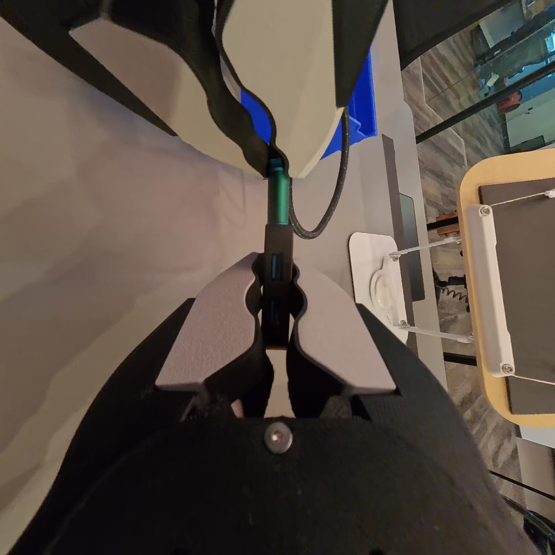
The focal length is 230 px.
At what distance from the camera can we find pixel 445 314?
7.892 ft

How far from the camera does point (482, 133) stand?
4216 millimetres

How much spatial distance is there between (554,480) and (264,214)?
6162 mm

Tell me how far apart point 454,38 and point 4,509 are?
5.960 metres

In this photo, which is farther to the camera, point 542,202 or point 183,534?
point 542,202

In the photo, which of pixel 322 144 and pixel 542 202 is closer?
pixel 322 144

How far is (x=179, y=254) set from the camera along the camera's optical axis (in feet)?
0.784

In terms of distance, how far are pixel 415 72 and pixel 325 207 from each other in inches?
134.90

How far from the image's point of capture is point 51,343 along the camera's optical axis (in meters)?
0.176

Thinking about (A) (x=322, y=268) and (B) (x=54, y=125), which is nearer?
(B) (x=54, y=125)

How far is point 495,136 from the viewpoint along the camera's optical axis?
16.023 feet

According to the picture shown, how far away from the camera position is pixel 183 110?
0.265 feet

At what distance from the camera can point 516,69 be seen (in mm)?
3984

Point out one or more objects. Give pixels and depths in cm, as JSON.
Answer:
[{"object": "grey table", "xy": [120, 210], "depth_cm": 21.2}, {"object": "switch", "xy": [277, 249], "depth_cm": 10.7}]

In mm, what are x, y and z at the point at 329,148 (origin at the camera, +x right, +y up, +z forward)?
(71, 179, 322)

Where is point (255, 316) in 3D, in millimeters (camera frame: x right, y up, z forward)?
(-9, -16, 98)

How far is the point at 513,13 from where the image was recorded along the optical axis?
3705mm

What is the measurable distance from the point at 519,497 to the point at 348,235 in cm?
542.5
